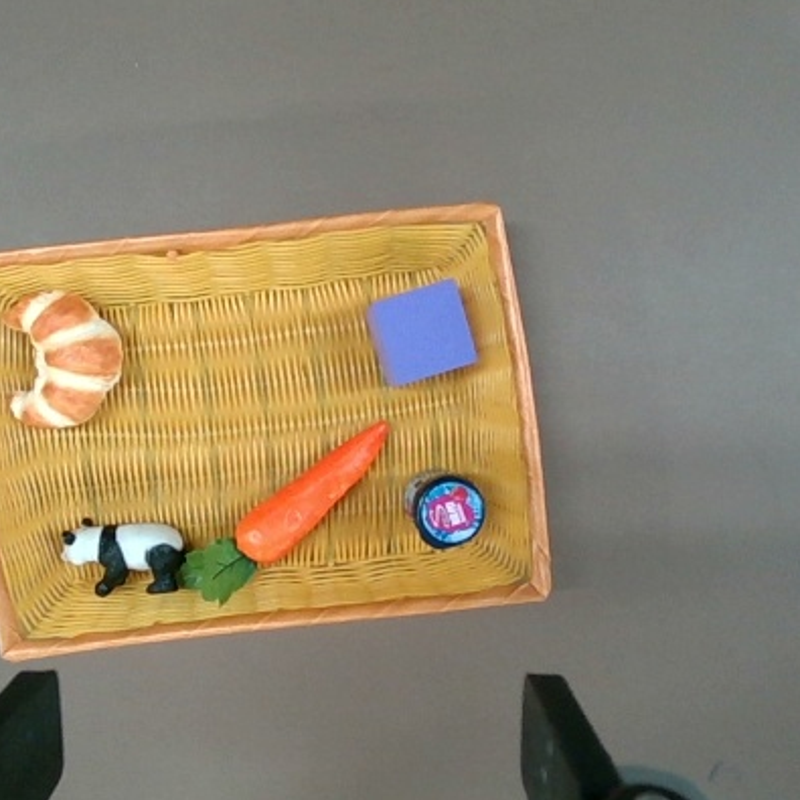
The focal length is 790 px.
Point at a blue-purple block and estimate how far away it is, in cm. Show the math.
Pixel: (422, 333)
Endpoints: (377, 346), (466, 319)
Span in pixels = sqrt((466 - 377)^2 + (346 - 319)^2) = 93 px
Real span: about 6.5 cm
Depth = focal length * real span / span in pixels = 790 * 6.5 / 93 = 55.2 cm
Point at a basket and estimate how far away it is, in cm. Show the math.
Pixel: (250, 373)
Endpoints: (222, 231), (268, 627)
Span in pixels = sqrt((268 - 222)^2 + (627 - 231)^2) = 399 px
Real span: about 27.8 cm
Depth = focal length * real span / span in pixels = 790 * 27.8 / 399 = 55.0 cm
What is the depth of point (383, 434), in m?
0.60
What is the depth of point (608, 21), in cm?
60.7
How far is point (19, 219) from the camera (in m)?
0.60
